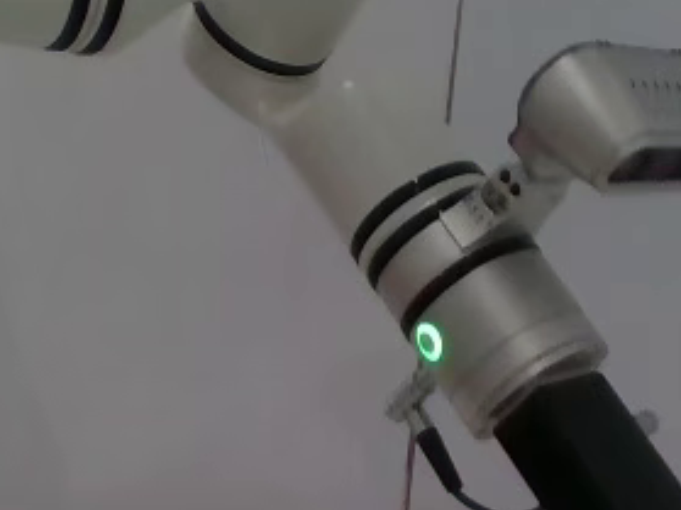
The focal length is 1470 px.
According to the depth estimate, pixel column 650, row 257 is 833 mm from the camera.
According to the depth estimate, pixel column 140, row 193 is 807 mm from the camera.
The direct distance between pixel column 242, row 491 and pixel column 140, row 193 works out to 179 mm.
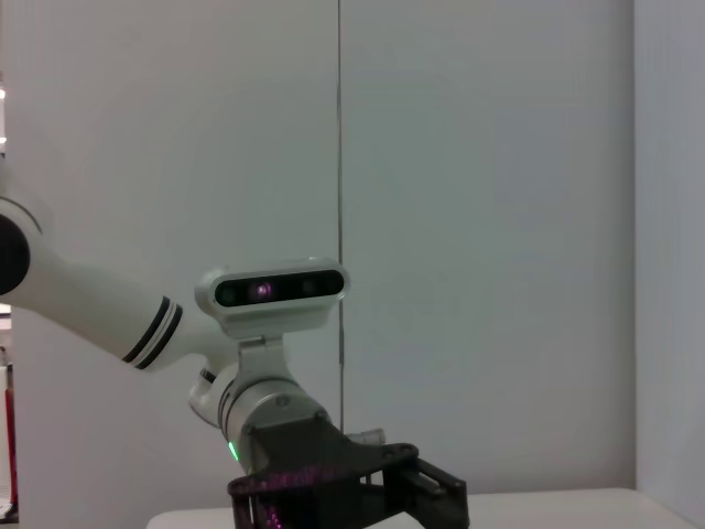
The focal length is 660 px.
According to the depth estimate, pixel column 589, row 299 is 795 mm from the camera.
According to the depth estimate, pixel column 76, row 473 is 738 mm from the camera.
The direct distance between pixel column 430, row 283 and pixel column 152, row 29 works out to 413 mm.
